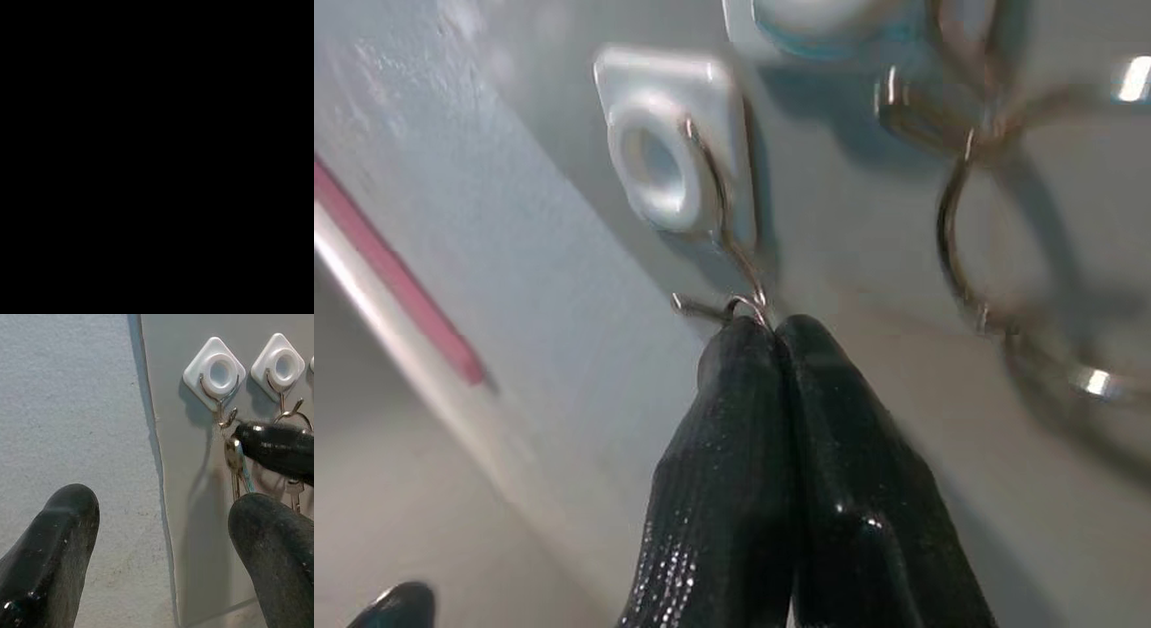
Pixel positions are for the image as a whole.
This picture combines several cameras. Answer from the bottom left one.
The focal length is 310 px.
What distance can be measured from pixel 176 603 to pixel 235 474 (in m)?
0.119

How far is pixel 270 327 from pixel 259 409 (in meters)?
0.062

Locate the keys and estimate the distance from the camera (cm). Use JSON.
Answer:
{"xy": [234, 467], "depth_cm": 22.8}

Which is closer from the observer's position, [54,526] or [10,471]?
[54,526]

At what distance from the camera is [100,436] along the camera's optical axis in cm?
21.3

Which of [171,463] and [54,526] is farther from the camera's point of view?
[171,463]

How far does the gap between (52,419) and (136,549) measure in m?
0.115

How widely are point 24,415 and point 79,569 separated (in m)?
0.143

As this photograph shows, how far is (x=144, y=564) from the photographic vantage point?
24.3 cm

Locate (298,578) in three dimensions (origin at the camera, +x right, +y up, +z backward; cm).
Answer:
(3.0, -2.3, -6.5)

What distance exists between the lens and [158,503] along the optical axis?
0.238 meters

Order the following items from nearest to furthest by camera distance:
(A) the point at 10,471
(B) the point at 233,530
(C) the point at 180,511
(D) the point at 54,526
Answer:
(D) the point at 54,526
(B) the point at 233,530
(A) the point at 10,471
(C) the point at 180,511

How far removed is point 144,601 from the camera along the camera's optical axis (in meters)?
0.248

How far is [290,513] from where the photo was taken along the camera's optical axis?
8.2 cm

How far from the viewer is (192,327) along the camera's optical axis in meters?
0.220

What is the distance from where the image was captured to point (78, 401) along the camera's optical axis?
204 mm

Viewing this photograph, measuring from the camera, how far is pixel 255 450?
0.195 m

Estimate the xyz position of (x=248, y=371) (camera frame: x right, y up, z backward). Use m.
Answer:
(0.071, 0.076, -0.243)
